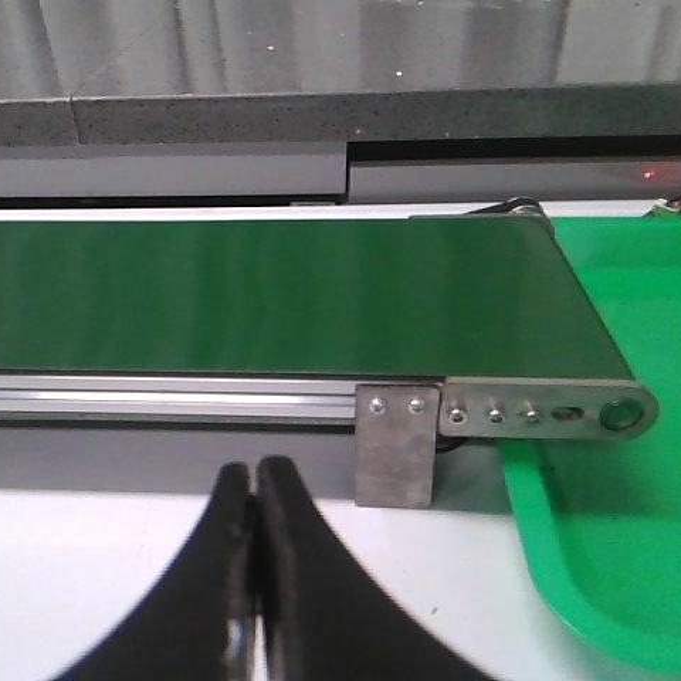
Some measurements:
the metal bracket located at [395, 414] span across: 1.3 inches
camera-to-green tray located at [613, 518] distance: 11.8 inches
